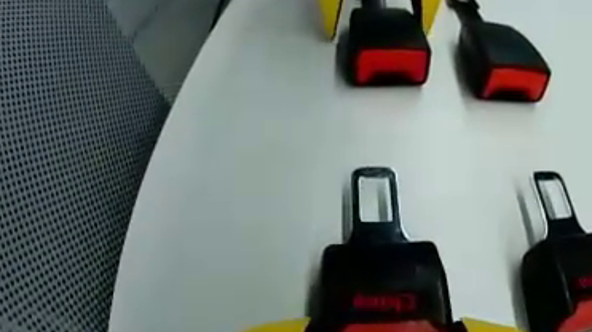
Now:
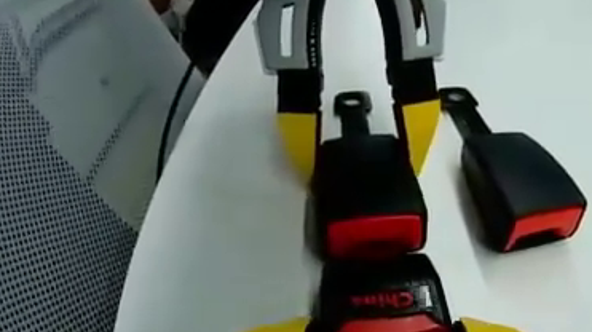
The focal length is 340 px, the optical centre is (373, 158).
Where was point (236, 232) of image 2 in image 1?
[273, 67]
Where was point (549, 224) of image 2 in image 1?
[520, 81]
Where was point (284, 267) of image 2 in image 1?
[310, 89]
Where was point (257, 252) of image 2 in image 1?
[289, 80]
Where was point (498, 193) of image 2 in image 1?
[481, 52]
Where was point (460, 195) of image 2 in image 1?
[455, 62]
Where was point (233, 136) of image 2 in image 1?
[273, 8]
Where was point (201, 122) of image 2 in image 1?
out of view
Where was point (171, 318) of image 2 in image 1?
[210, 124]
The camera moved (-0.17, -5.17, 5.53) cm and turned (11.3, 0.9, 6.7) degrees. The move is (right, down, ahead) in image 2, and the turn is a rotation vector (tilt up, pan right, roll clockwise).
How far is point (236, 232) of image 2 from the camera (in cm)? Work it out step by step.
Match in image 1: (273, 67)
Lens distortion: too large to triangulate
Depth ~ 17.7 cm
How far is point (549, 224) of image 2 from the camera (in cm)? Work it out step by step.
Match in image 1: (520, 81)
Lens distortion: too large to triangulate
Depth ~ 15.3 cm
